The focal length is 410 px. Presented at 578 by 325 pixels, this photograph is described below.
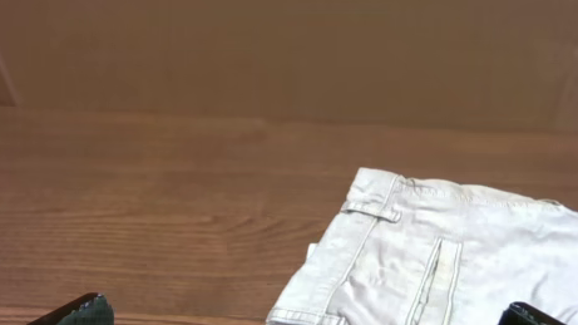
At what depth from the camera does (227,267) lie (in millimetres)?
339

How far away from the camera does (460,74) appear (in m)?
0.564

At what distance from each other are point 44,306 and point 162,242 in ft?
0.324

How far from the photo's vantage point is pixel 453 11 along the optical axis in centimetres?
52.2

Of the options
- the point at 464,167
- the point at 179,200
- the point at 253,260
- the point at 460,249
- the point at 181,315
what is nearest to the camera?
the point at 181,315

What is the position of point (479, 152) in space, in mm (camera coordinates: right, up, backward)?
(257, 13, -537)

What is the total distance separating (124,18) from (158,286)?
0.385 meters

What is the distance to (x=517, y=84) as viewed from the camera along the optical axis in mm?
566

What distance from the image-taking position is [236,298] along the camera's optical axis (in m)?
0.312

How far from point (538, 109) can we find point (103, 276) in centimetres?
60.1

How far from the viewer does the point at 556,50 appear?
1.774ft

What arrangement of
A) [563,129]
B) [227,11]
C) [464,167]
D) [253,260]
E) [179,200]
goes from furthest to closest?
[563,129] → [227,11] → [464,167] → [179,200] → [253,260]

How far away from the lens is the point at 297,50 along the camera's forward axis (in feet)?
1.834

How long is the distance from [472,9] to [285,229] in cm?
38.0

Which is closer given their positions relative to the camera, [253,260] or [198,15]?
[253,260]

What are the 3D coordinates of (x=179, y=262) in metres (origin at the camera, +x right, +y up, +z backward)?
(-0.091, -0.084, -0.344)

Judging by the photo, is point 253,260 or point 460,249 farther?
point 253,260

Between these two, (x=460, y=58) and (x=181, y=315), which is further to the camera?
(x=460, y=58)

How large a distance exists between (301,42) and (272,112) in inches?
4.40

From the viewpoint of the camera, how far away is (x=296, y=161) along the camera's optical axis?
503 millimetres

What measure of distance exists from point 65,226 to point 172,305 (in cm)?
15.1

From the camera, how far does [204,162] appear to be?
494mm

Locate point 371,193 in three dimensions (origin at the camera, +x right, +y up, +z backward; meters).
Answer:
(0.078, -0.030, -0.380)
